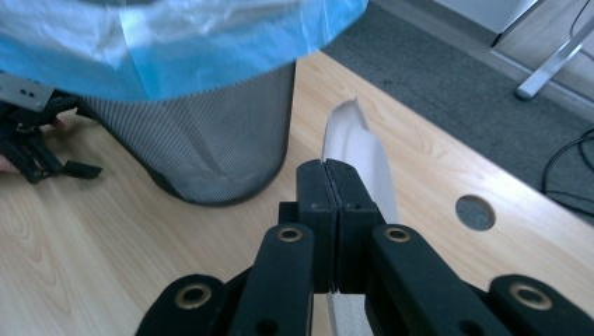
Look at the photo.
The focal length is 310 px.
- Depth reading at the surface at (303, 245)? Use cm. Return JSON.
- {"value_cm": 6.8}
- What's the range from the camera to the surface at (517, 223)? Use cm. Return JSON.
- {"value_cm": 38.0}
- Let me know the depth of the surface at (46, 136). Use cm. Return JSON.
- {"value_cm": 44.3}
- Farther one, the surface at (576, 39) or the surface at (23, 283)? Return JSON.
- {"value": "surface at (576, 39)"}
